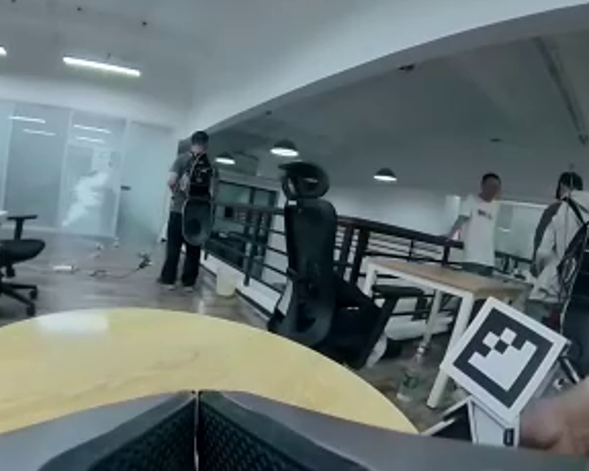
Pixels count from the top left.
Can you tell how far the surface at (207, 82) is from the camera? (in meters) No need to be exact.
Roughly 4.69 meters.
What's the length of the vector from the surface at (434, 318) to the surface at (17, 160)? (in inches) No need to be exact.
242 inches
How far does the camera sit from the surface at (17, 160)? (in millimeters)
3742 millimeters, roughly.
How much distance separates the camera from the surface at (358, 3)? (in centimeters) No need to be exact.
Somewhere near 227 centimeters.
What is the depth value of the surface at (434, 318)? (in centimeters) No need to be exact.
Estimated at 244 centimeters.
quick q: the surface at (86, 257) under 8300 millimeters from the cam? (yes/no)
Yes
